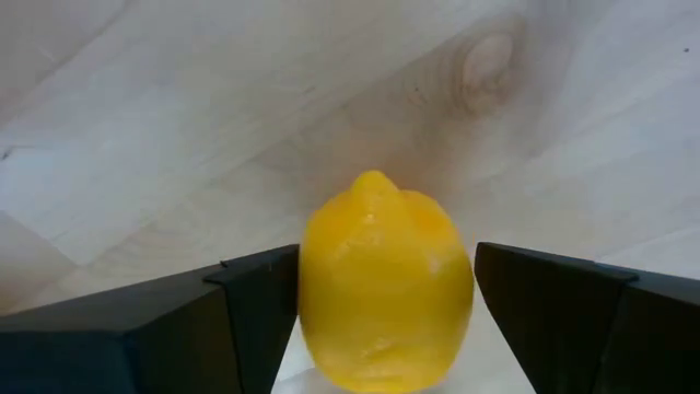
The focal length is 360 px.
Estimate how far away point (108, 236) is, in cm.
12.1
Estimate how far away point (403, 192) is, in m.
0.103
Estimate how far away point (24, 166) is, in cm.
10.5
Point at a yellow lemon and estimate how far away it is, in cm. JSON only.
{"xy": [385, 281], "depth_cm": 9.0}
